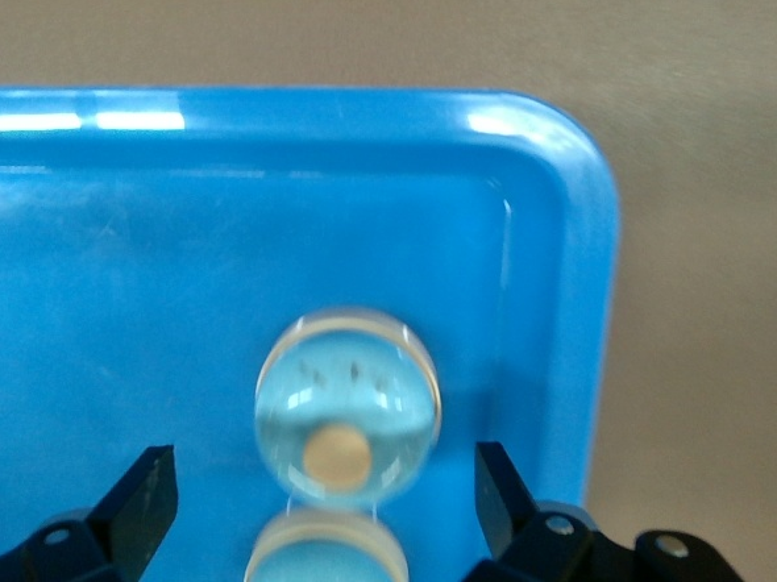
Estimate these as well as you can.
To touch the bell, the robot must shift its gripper 0.3 in right, 0.9 in up and 0.6 in back.
